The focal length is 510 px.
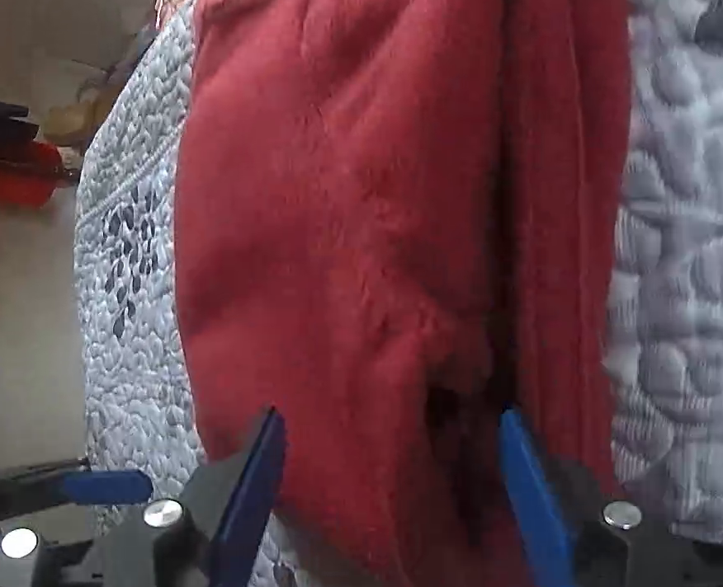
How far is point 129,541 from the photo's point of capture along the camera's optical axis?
7.1cm

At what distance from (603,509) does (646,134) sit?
0.10m

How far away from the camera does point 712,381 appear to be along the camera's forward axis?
112mm

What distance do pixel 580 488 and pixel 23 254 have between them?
261.6 centimetres

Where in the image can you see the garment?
[356, 184]

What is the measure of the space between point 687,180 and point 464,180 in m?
0.07

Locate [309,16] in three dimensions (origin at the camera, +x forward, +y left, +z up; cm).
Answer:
(19.1, 2.4, 11.8)

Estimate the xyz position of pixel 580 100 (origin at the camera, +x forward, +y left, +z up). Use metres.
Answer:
(0.130, -0.064, 0.057)

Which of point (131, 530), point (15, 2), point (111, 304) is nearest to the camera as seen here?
point (131, 530)

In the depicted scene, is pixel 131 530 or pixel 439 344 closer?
pixel 131 530

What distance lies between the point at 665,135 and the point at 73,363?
104.88 inches

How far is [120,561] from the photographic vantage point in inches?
2.61

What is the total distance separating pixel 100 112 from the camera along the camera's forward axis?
223.5 centimetres

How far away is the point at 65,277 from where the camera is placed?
2.25 meters

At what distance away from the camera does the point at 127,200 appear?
0.49 m

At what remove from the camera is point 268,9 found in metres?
0.22

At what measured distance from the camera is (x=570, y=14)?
12.8 centimetres

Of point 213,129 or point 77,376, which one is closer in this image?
point 213,129
